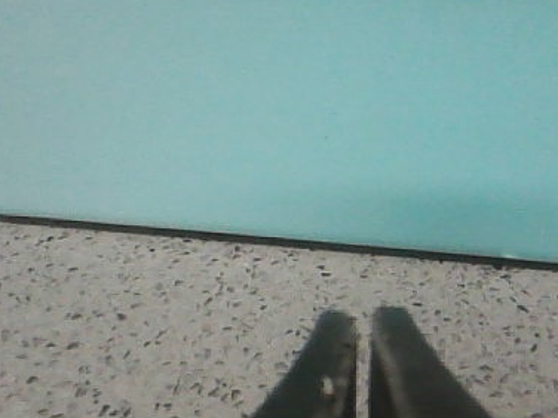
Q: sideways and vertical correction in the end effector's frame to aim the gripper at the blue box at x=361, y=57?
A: 0.1 cm right, 4.2 cm up.
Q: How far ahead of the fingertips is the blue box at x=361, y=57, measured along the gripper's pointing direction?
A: 6.9 cm.
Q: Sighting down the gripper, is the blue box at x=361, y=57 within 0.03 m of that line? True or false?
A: False.
